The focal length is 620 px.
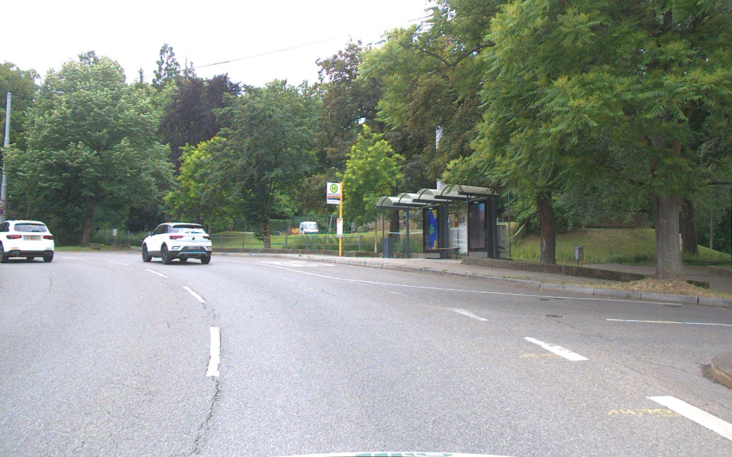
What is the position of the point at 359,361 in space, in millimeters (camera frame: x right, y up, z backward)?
(-146, -1541, -7243)

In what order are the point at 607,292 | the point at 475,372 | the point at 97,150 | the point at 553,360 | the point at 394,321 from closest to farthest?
1. the point at 475,372
2. the point at 553,360
3. the point at 394,321
4. the point at 607,292
5. the point at 97,150

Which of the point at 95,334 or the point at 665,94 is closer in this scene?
the point at 95,334

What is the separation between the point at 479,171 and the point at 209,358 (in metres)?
12.0

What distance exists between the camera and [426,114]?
21621 millimetres

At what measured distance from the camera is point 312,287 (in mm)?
15204

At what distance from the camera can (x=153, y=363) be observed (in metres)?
7.06

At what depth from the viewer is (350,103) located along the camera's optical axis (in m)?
46.5

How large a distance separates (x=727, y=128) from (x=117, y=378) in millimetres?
21919

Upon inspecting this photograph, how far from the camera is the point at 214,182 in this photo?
3887 centimetres

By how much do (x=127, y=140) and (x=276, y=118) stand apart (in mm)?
13597

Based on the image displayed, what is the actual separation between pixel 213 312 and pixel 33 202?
44.1m

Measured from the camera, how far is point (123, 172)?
44.1 m

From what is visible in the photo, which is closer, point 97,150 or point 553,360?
point 553,360

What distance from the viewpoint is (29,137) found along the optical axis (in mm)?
49153

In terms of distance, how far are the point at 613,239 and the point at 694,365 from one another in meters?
40.9

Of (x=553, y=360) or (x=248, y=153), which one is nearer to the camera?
(x=553, y=360)

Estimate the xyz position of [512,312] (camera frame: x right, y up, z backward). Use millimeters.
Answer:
(2502, -1494, -10939)

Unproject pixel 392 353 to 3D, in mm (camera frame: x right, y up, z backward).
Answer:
(252, -1530, -7686)

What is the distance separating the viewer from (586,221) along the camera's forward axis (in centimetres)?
3926

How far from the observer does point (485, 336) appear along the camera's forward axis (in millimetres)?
8691

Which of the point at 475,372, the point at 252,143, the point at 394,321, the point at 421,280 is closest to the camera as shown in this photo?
the point at 475,372

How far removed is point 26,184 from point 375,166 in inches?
1017
